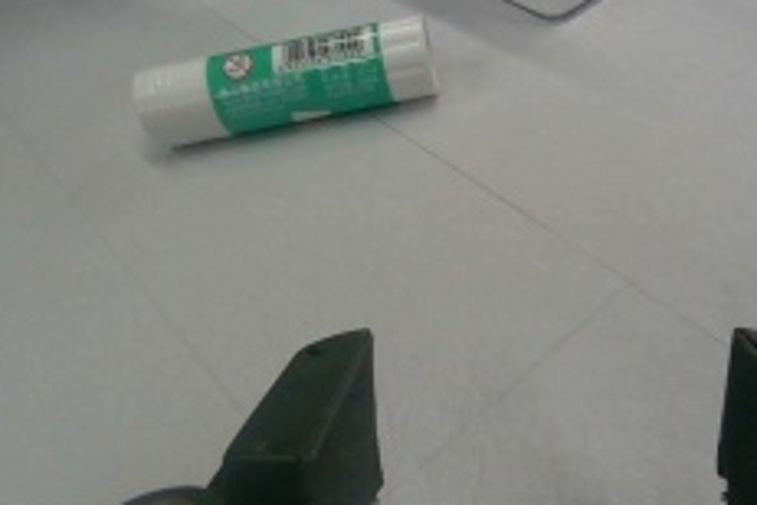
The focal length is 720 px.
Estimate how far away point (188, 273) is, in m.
0.209
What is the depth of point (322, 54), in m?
0.222
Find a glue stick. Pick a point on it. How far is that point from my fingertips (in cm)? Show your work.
Where the fingertips would meet: pixel (543, 385), depth: about 11.2 cm
Glue stick: pixel (283, 77), depth: about 22.3 cm
Forward = object depth - fingertip depth = 22.3 - 11.2 = 11.1 cm
Right of the fingertips: about -7.3 cm
Down from the fingertips: about -9.0 cm
Straight-line distance = sqrt(forward^2 + right^2 + down^2) = sqrt(11.1^2 + (-7.3)^2 + (-9.0)^2) = 16.0 cm
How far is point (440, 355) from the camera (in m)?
0.177
